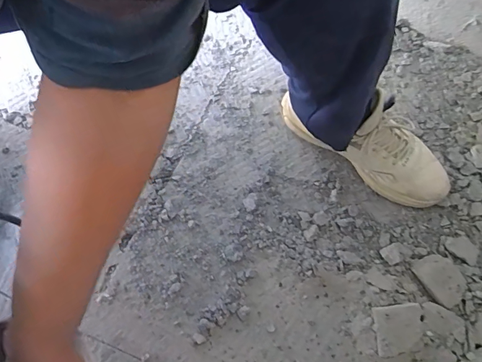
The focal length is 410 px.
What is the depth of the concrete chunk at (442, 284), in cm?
59.0
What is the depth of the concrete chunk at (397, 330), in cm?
55.7
